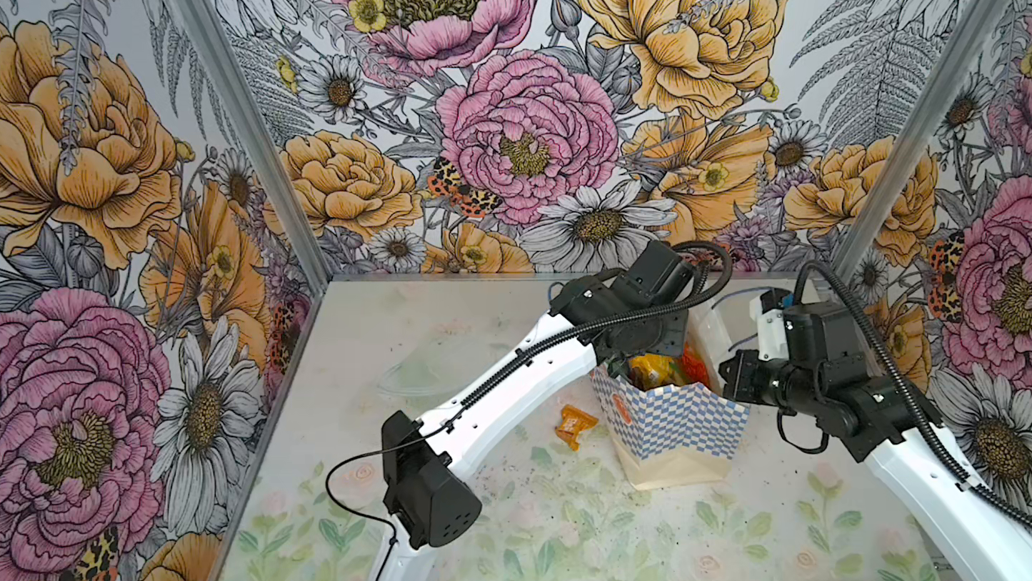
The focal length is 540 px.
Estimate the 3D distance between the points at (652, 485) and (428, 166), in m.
0.72
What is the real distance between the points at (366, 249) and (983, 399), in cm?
119.4
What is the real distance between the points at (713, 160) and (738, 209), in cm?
14.1
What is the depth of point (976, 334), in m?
0.88
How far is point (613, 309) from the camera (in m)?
0.54
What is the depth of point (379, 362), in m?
1.08
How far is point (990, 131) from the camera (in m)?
0.85
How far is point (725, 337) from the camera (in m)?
0.77
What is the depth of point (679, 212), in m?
1.14
